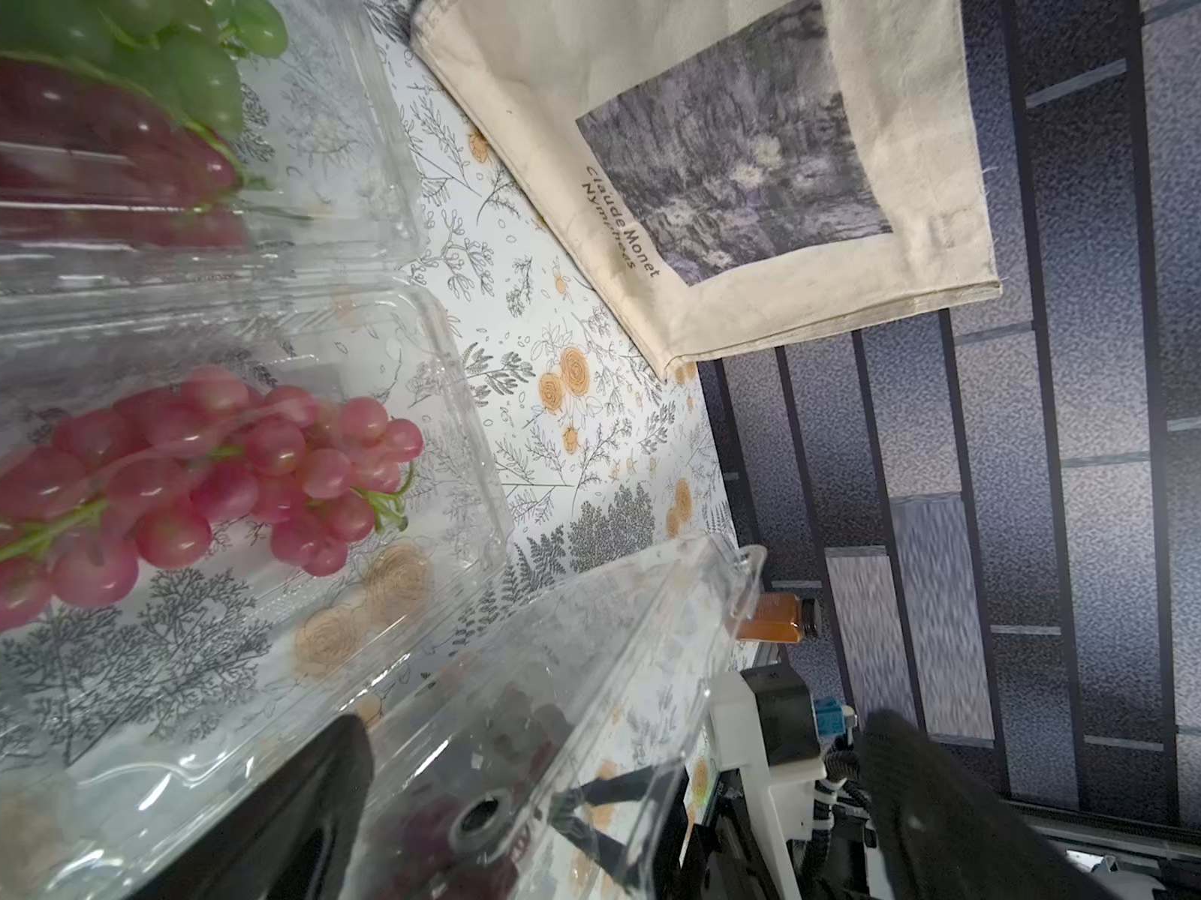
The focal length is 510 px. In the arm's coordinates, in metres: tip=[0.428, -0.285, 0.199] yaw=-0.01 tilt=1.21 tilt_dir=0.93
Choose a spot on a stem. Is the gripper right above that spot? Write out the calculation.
Stem: pixel (84, 514)
Going straight down, the gripper lands at: (203, 701)
Offset right in the picture ≈ -0.053 m
Offset up in the picture ≈ 0.048 m
Picture right, in the arm's axes = (cos(yaw), sin(yaw)) = (cos(-0.01), sin(-0.01)) = (1.000, -0.010)
Picture up, in the arm's axes = (-sin(yaw), cos(yaw)) = (0.010, 1.000)
Move = offset right × picture right + offset up × picture up = -0.053 × (1.000, -0.010) + 0.048 × (0.010, 1.000) = (-0.053, 0.049) m
Target = tip + move = (0.428, -0.285) + (-0.053, 0.049) = (0.375, -0.236) m
Distance to move = √((-0.053)² + 0.049²) = 0.072 m
Lined up (within 0.02 m)? 0.072 ≥ 0.02, so no
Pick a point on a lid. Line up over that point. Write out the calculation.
Lid: pixel (139, 139)
Going straight down, the gripper lands at: (203, 701)
Offset right in the picture ≈ -0.076 m
Offset up in the picture ≈ 0.138 m
Picture right, in the arm's axes = (cos(yaw), sin(yaw)) = (cos(-0.01), sin(-0.01)) = (1.000, -0.010)
Picture up, in the arm's axes = (-sin(yaw), cos(yaw)) = (0.010, 1.000)
Move = offset right × picture right + offset up × picture up = -0.076 × (1.000, -0.010) + 0.138 × (0.010, 1.000) = (-0.075, 0.139) m
Target = tip + move = (0.428, -0.285) + (-0.075, 0.139) = (0.353, -0.146) m
Distance to move = √((-0.075)² + 0.139²) = 0.158 m
Lined up to begin with (within 0.02 m)? 0.158 ≥ 0.02, so no
